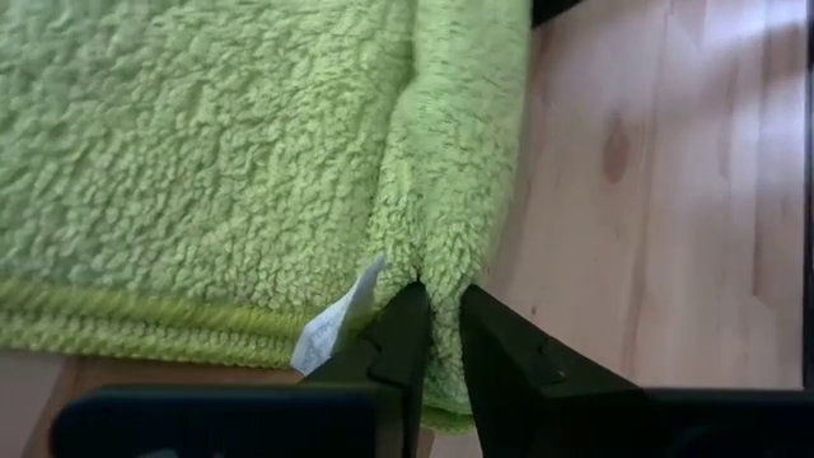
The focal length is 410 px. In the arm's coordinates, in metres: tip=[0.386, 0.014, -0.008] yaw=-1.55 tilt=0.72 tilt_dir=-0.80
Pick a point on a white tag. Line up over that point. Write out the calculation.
White tag: pixel (338, 326)
Going straight down, the gripper lands at: (431, 303)
Error right in the picture ≈ -0.032 m
Error up in the picture ≈ -0.003 m
Picture right, in the arm's axes = (cos(yaw), sin(yaw)) = (cos(-1.55), sin(-1.55)) = (0.021, -1.000)
Picture up, in the arm's axes = (-sin(yaw), cos(yaw)) = (1.000, 0.021)
Move = error right * picture right + error up * picture up = -0.032 * (0.021, -1.000) + (-0.003) * (1.000, 0.021) = (-0.004, 0.032) m
Goal = tip + move = (0.386, 0.014) + (-0.004, 0.032) = (0.382, 0.046) m
Length of the move = sqrt((-0.004)^2 + 0.032^2) = 0.032 m
Lined up before moving (within 0.02 m)? 0.032 >= 0.02, so no
